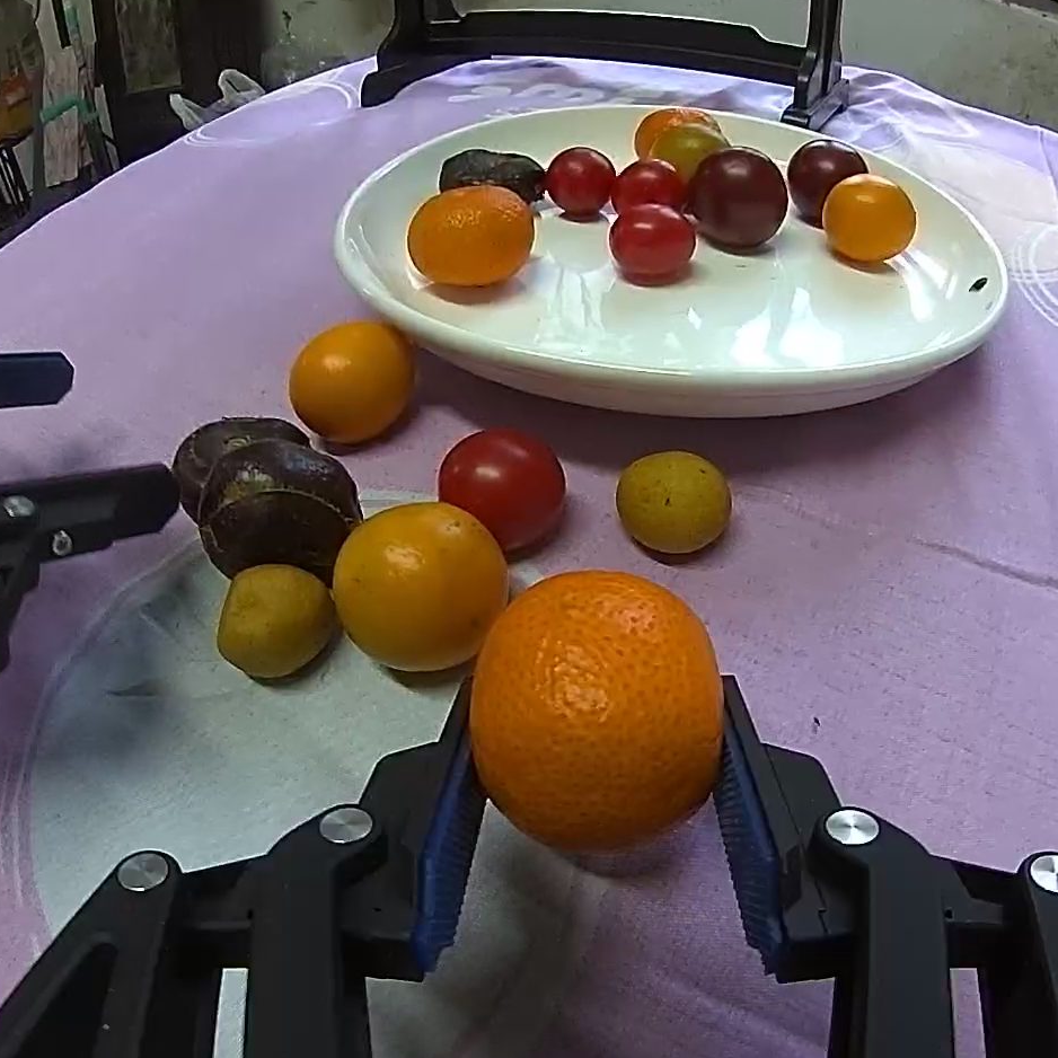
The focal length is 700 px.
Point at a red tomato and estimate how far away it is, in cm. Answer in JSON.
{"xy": [500, 477], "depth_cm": 15.9}
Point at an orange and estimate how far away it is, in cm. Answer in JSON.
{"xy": [594, 726], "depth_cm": 9.0}
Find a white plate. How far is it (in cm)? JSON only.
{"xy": [782, 329], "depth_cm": 22.6}
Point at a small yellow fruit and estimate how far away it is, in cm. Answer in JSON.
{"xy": [274, 625], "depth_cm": 13.8}
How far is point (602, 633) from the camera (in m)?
0.097
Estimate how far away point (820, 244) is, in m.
0.270
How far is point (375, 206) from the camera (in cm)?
25.0
